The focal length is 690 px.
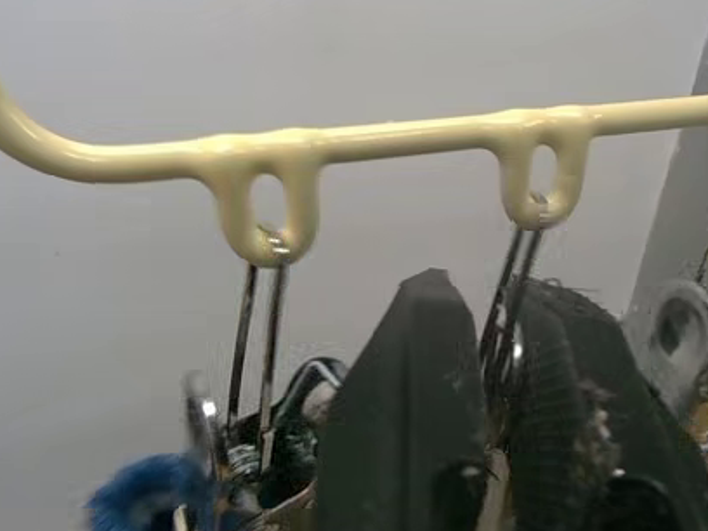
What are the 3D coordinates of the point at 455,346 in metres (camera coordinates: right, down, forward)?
(0.011, 0.009, 0.077)

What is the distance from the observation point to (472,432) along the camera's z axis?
0.067 m

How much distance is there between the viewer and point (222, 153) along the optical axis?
0.282ft

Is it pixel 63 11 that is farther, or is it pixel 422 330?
pixel 63 11

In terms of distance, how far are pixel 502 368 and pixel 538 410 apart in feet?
0.058

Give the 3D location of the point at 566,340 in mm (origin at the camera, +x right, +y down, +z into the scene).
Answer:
(24, 9, 77)

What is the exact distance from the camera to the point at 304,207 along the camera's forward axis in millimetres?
94

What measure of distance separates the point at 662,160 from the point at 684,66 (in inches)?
4.87

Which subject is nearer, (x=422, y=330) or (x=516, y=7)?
(x=422, y=330)

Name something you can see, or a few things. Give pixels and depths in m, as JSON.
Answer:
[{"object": "metal clip", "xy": [502, 347], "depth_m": 0.091}]

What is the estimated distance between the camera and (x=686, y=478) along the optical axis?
0.064m

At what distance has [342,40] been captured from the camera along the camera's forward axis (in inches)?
27.99

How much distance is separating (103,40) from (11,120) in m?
0.640

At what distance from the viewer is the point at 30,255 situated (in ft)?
2.371

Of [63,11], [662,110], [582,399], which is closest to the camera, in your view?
[582,399]

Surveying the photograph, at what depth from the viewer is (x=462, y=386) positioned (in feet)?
0.234

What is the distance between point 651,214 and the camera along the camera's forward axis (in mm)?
907

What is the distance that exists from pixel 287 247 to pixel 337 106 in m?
0.656
